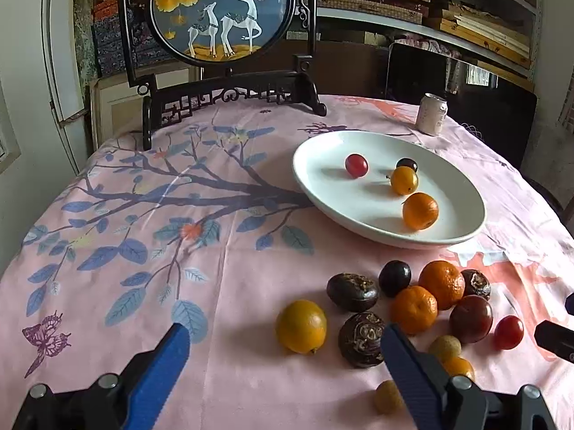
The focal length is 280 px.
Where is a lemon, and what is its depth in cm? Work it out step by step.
Position in the image: (300, 326)
Opposite edges: (297, 353), (305, 299)
Size in the image = √((305 - 297)² + (353 - 299)²) = 55 px
Real size ≈ 3.8 cm
Distance = focal length × real size / size in the image = 280 × 3.8 / 55 = 19.3 cm
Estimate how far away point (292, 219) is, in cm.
28.9
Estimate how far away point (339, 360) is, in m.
0.185
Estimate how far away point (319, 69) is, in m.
1.025
